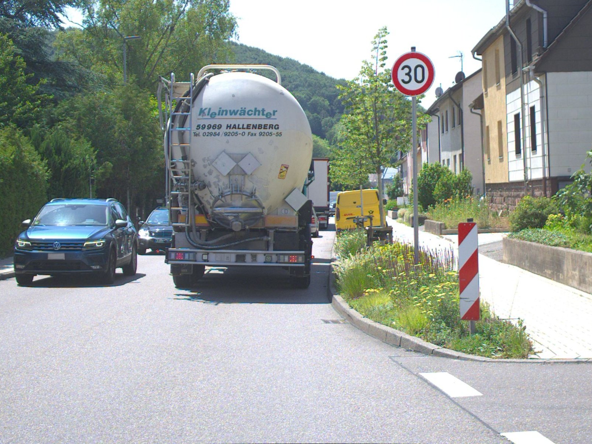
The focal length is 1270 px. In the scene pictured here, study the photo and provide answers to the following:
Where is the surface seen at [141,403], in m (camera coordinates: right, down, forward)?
(-1.18, 1.38, 9.73)

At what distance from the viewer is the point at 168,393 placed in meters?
10.2

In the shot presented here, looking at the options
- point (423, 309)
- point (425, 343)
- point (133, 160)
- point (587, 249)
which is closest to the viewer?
point (425, 343)

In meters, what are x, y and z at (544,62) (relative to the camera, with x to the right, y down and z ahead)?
(7.58, -4.83, 38.62)

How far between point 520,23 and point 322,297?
22838 mm

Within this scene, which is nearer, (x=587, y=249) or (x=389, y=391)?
(x=389, y=391)

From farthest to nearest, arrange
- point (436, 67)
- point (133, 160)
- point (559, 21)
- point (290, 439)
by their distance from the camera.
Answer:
1. point (133, 160)
2. point (559, 21)
3. point (436, 67)
4. point (290, 439)

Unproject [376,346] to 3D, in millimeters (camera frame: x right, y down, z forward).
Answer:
(852, 1310, 13403)

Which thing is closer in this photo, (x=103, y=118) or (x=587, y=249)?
(x=587, y=249)

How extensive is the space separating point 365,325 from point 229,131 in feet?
18.9

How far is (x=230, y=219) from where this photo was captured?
21000 millimetres

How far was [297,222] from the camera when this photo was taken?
2115 centimetres

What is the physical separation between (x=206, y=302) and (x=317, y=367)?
27.0 ft

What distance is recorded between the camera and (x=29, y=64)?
51.3 meters

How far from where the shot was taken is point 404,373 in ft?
37.4

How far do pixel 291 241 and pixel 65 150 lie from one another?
2342cm

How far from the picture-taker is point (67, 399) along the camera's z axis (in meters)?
10.0

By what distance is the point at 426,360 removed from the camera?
499 inches

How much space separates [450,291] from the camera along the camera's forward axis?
13413mm

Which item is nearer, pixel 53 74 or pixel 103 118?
pixel 103 118

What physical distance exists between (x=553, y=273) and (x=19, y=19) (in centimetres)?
3519

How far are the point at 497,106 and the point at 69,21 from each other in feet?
63.7

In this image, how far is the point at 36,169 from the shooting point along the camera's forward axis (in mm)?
34416
